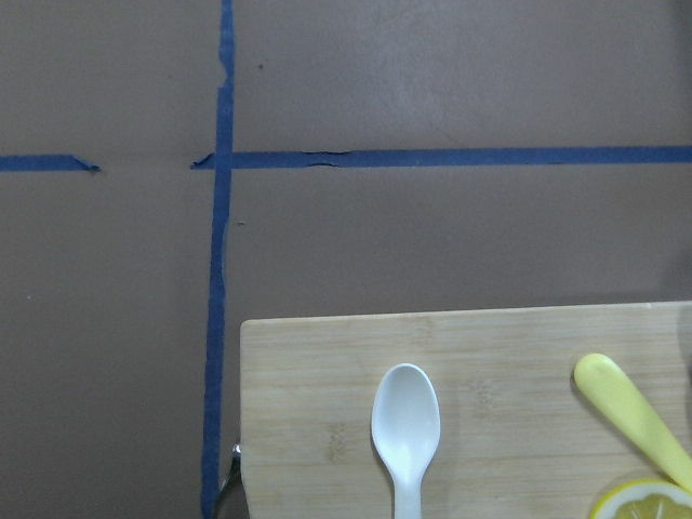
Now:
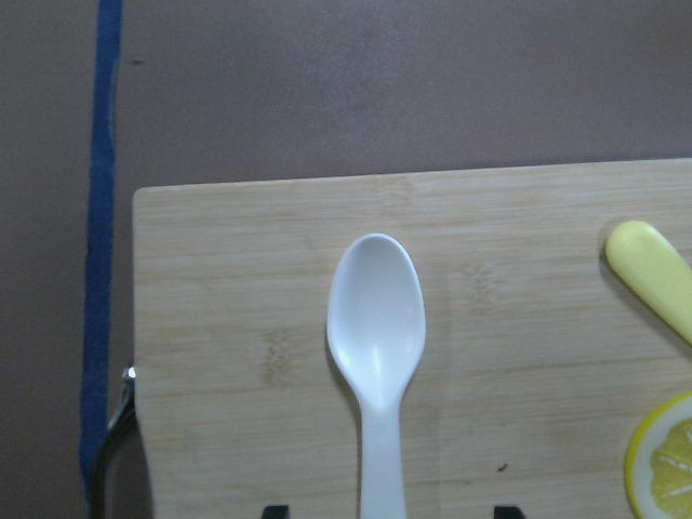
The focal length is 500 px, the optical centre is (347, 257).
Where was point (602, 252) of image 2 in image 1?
[572, 375]
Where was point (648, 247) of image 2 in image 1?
[605, 374]
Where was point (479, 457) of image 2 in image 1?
out of view
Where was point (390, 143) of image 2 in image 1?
[419, 284]
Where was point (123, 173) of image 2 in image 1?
[231, 304]
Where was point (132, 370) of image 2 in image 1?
[238, 446]
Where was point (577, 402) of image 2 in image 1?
[550, 484]
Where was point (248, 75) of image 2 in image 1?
[318, 233]
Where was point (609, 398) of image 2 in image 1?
[574, 482]
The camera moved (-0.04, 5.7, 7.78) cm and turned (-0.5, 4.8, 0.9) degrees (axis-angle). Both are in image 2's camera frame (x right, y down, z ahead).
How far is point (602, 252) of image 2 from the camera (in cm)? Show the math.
Match in image 1: (572, 375)
Lens distortion: small
Without the rotation = (572, 375) rotated by (0.5, -4.8, -0.9) degrees = (525, 363)
Shift in y = 363 - 252 = 111 px
Pixels from centre = 363 - 257 = 106 px
Depth = (focal length * move down - pixels from centre * move ahead) / shift = (500 * 5.7 - 106 * 7.78) / 111 = (2850 - 824.68) / 111 = 2025.32 / 111 = 18.2 cm
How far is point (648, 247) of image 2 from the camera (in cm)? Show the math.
Match in image 1: (605, 374)
Lens distortion: small
Without the rotation = (605, 374) rotated by (0.5, -4.8, -0.9) degrees = (555, 361)
Shift in y = 361 - 247 = 114 px
Pixels from centre = 361 - 257 = 104 px
Depth = (focal length * move down - pixels from centre * move ahead) / shift = (500 * 5.7 - 104 * 7.78) / 114 = (2850 - 809.12) / 114 = 2040.88 / 114 = 17.9 cm
